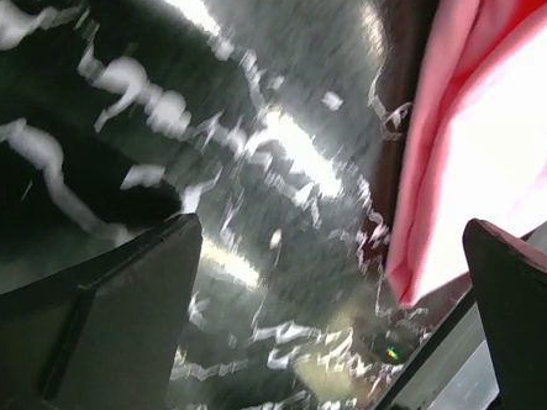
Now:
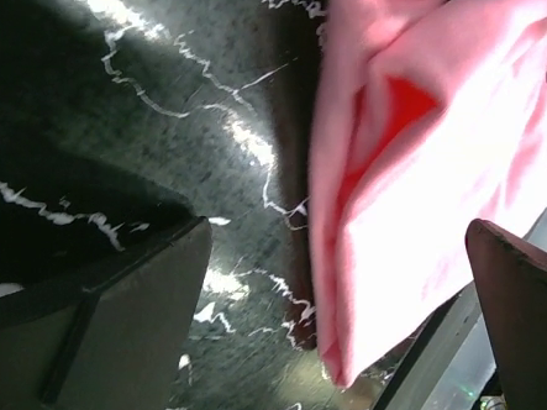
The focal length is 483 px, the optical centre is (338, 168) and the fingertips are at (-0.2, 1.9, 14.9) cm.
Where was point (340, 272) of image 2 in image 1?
[431, 174]
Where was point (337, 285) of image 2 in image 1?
[422, 192]
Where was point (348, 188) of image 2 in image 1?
[455, 87]
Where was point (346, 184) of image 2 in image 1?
[453, 84]
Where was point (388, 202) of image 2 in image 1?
[490, 104]
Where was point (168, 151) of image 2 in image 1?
[314, 11]
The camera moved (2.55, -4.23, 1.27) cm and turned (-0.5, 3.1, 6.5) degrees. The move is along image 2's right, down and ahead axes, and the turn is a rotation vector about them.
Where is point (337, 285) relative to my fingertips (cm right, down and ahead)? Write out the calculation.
In image 1: (422, 192)
Lens distortion: small
Without the rotation = (422, 192) rotated by (0.5, -3.1, -6.5) degrees = (397, 180)
Parallax in y = 180 - 285 = -105 px
Pixels from centre = 180 - 168 = 12 px
Depth = (focal length * move down - pixels from centre * move ahead) / parallax = (483 * (-4.23) - 12 * 1.27) / (-105) = (-2043.09 - 15.24) / (-105) = -2058.33 / (-105) = 19.6 cm
Right of the camera = (x - centre x) * depth / focal length = (337 - 338) * 19.6 / 483 = 0.0 cm
Down from the camera = (y - centre y) * depth / focal length = (285 - 168) * 19.6 / 483 = 4.7 cm
Offset = (right, down, depth) - fingertips = (0.0, 4.7, 19.6) - (-0.2, 1.9, 14.9) = (0.2, 2.8, 4.7) cm
Would closing now pinch that exact spot? no
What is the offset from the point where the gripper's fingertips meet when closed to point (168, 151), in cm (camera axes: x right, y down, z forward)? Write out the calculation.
In image 1: (314, 11)
Lens distortion: small
Without the rotation = (314, 11) rotated by (0.5, -3.1, -6.5) degrees = (270, 11)
Parallax in y = 11 - 151 = -140 px
Pixels from centre = 11 - 168 = -157 px
Depth = (focal length * move down - pixels from centre * move ahead) / parallax = (483 * (-4.23) - (-157) * 1.27) / (-140) = (-2043.09 - (-199.39)) / (-140) = -1843.7 / (-140) = 13.2 cm
Right of the camera = (x - centre x) * depth / focal length = (168 - 338) * 13.2 / 483 = -4.6 cm
Down from the camera = (y - centre y) * depth / focal length = (151 - 168) * 13.2 / 483 = -0.5 cm
Offset = (right, down, depth) - fingertips = (-4.6, -0.5, 13.2) - (-0.2, 1.9, 14.9) = (-4.4, -2.4, -1.7) cm
Would closing now pinch that exact spot? no
